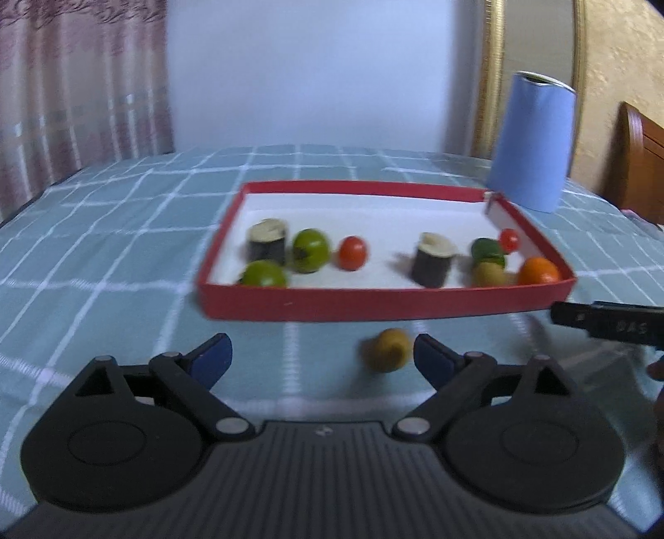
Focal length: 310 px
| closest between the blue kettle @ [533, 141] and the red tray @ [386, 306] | red tray |
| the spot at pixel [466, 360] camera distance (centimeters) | 9.2 |
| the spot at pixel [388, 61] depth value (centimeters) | 88.9 |
